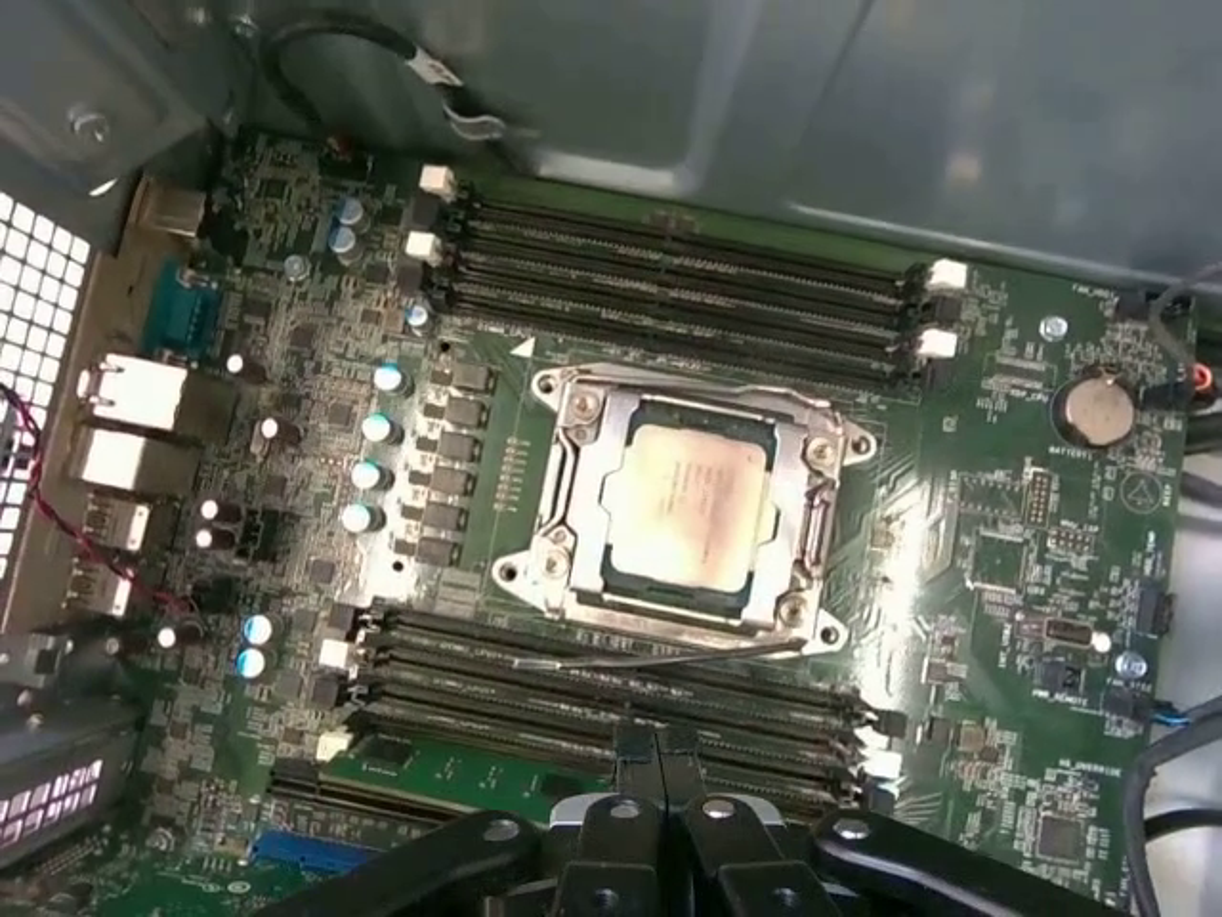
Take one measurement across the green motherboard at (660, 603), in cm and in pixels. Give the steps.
True size ≈ 28.5 cm
Edge pixels: (182, 524), (1152, 685)
Size in the image = √((1152 - 182)² + (685 - 524)²) = 983 px
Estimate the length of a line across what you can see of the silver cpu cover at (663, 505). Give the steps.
True size ≈ 8.2 cm
Edge pixels: (544, 487), (829, 530)
Size in the image = √((829 - 544)² + (530 - 487)²) = 288 px
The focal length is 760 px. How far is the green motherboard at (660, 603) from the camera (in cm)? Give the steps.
Distance = focal length × true size / size in the image = 760 × 28.5 / 983 = 22.0 cm
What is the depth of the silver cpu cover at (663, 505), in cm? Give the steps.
Distance = focal length × true size / size in the image = 760 × 8.2 / 288 = 21.6 cm
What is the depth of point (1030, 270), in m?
0.229
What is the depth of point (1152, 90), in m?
0.149
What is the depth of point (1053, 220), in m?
0.203
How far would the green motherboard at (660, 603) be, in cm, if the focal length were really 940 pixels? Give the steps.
Distance = focal length × true size / size in the image = 940 × 28.5 / 983 = 27.3 cm
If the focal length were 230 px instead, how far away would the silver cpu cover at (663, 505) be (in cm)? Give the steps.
Distance = focal length × true size / size in the image = 230 × 8.2 / 288 = 6.5 cm
